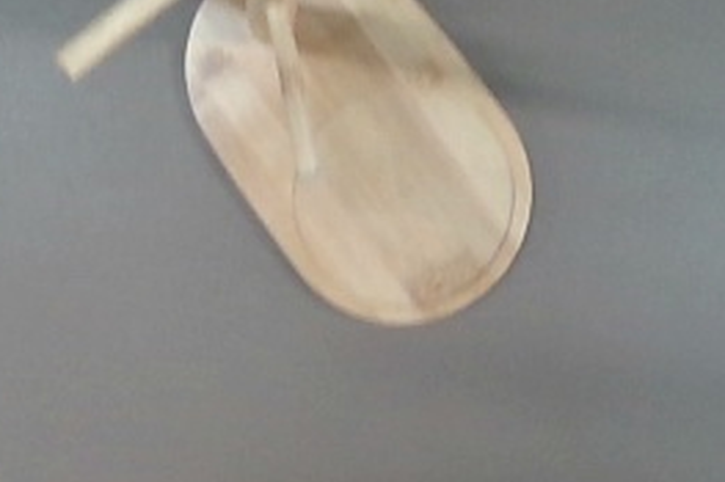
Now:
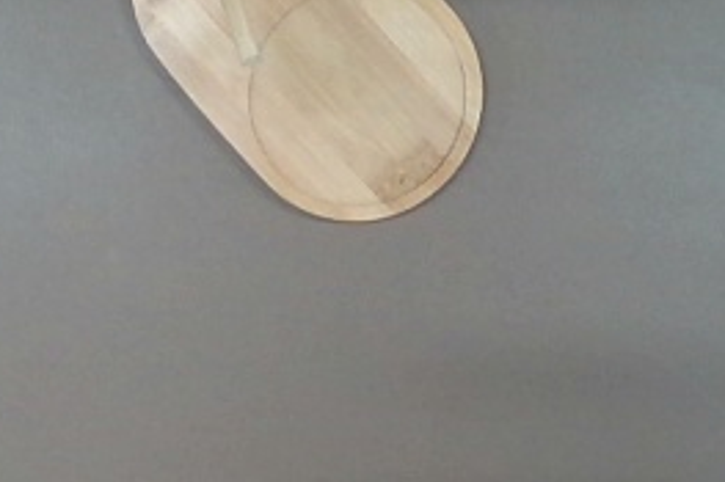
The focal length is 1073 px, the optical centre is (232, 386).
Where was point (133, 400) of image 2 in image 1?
[139, 475]
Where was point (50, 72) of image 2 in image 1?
[93, 134]
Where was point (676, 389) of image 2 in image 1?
out of view
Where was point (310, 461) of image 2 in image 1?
out of view
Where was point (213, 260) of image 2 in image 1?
[237, 343]
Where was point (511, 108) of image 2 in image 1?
[556, 226]
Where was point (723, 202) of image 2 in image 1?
out of view
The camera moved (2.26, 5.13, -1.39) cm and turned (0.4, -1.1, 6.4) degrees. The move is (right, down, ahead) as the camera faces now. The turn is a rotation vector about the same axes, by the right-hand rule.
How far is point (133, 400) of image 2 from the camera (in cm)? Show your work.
Match in image 1: (139, 475)
Lens distortion: small
Without the rotation = (139, 475) rotated by (-0.4, 1.1, -6.4) degrees = (171, 491)
Disparity in y = 491 - 400 = 91 px
Pixels from centre = 491 - 386 = 105 px
Depth = (focal length * move down - pixels from centre * move ahead) / disparity = (1073 * 5.13 - 105 * (-1.39)) / 91 = (5504.49 - (-145.95)) / 91 = 5650.44 / 91 = 62.1 cm
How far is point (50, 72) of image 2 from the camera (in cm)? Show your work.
Match in image 1: (93, 134)
Lens distortion: small
Without the rotation = (93, 134) rotated by (-0.4, 1.1, -6.4) degrees = (87, 158)
Disparity in y = 158 - 72 = 86 px
Pixels from centre = 158 - 386 = -228 px
Depth = (focal length * move down - pixels from centre * move ahead) / disparity = (1073 * 5.13 - (-228) * (-1.39)) / 86 = (5504.49 - 316.92) / 86 = 5187.57 / 86 = 60.3 cm
